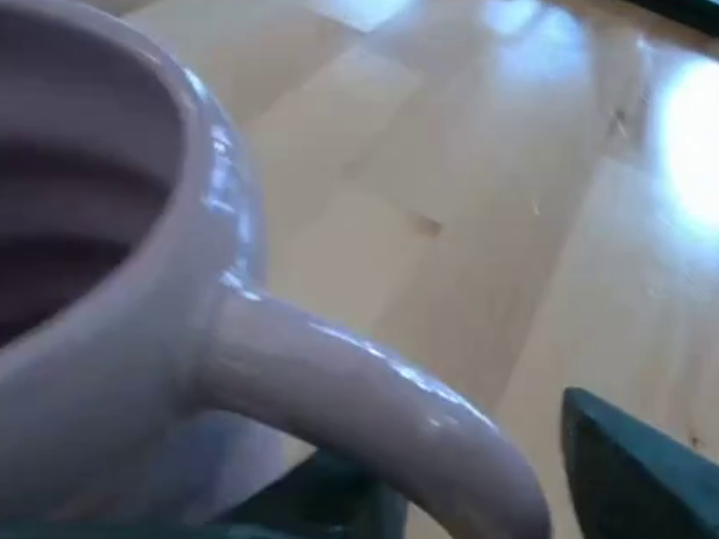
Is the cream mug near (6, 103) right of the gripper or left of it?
Left
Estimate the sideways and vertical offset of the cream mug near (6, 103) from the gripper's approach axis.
0.094 m left, 0.056 m up
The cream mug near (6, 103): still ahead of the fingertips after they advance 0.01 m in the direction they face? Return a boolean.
True
